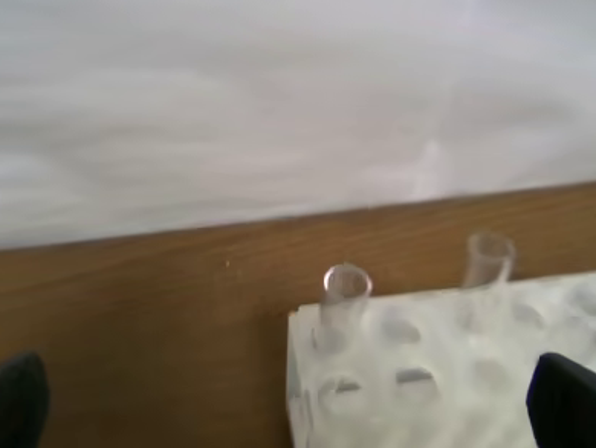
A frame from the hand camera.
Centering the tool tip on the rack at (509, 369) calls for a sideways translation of 8.5 cm right.
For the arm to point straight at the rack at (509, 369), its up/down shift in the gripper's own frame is 7.3 cm down.
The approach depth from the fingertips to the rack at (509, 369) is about 8.1 cm.
